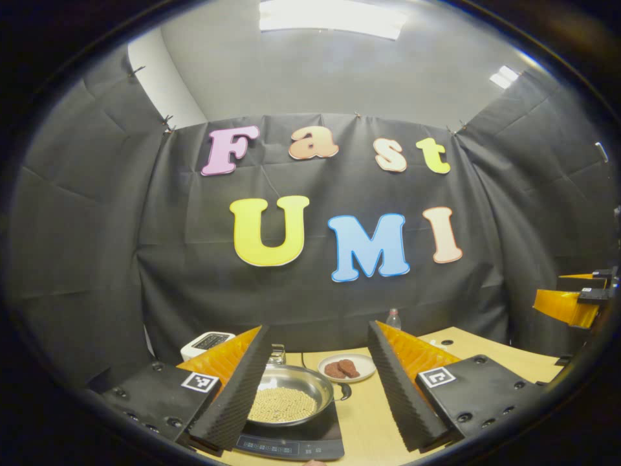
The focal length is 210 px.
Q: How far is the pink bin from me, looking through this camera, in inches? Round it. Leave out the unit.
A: no pink bin in this image
Q: What depth would a depth sensor at the camera report for point (250,268), in inches? Round it. Leave out the unit.
A: 32
Q: Quick one: depth of point (206,185), in inches? Round it. Leave out the unit.
A: 35
